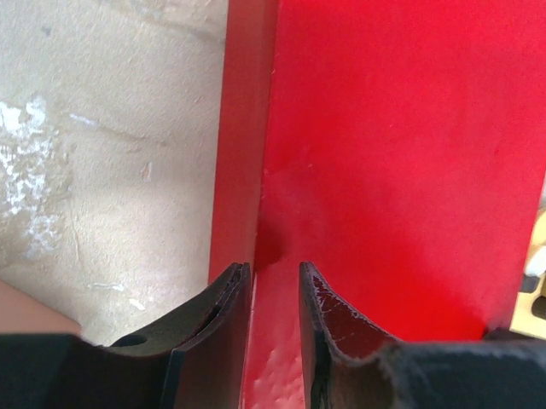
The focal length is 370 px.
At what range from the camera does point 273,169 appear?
0.481ft

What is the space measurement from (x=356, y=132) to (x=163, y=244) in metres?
0.118

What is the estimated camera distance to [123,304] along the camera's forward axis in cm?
20.1

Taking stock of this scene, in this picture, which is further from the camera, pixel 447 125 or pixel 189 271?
pixel 189 271

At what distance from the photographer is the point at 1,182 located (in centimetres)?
16.8

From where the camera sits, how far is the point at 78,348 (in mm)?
35

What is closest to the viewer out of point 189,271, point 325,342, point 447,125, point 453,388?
point 453,388

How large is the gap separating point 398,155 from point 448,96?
1.65 inches

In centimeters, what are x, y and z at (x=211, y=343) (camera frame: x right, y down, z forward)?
(-1.2, 2.8, 7.4)

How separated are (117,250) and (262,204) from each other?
93 mm

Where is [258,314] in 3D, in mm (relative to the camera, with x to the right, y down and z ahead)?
(-6, 47, 156)

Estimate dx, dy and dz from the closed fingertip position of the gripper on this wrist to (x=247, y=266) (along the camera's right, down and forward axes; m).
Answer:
(-0.010, -0.004, -0.012)

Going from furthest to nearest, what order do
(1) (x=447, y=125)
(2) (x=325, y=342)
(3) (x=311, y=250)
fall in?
1. (1) (x=447, y=125)
2. (3) (x=311, y=250)
3. (2) (x=325, y=342)

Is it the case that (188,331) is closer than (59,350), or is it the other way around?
(59,350)

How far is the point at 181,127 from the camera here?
0.638 feet

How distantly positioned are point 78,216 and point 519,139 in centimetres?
24.6

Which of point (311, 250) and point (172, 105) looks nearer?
point (311, 250)

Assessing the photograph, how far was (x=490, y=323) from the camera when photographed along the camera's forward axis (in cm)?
22.9

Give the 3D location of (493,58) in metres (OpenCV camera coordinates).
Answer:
(0.117, -0.077, 0.187)

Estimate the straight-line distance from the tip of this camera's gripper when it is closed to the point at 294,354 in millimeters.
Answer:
48

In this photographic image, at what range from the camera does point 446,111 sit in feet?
0.591

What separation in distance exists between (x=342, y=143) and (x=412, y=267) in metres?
0.081

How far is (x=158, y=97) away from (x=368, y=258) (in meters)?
0.131

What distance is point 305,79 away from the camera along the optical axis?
0.476 feet

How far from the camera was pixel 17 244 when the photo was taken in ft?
0.576

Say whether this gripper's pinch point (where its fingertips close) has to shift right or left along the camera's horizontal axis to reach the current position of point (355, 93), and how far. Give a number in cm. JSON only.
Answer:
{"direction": "right", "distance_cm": 3.5}

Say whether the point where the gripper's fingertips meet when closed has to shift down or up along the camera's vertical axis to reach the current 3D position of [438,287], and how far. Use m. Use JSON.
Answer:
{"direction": "down", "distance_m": 0.021}
